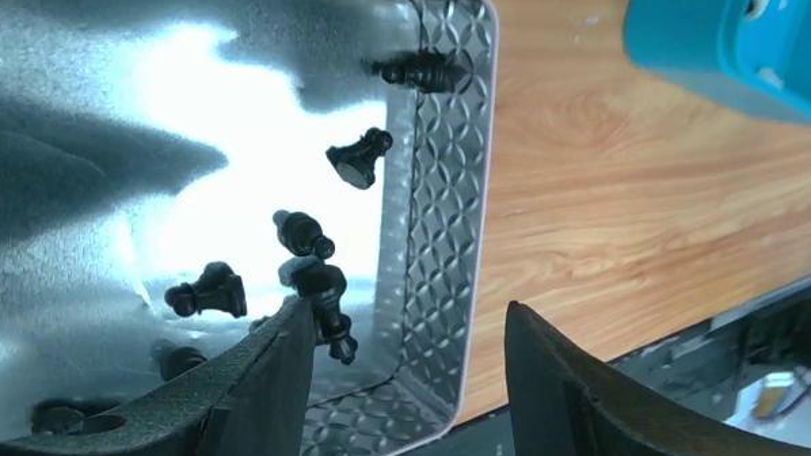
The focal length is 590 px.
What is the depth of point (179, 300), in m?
0.204
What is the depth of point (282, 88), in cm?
20.8
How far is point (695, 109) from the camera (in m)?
0.364
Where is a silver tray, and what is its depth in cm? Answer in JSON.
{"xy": [101, 90], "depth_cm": 17.6}
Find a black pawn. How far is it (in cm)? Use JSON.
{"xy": [353, 158], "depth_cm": 22.3}
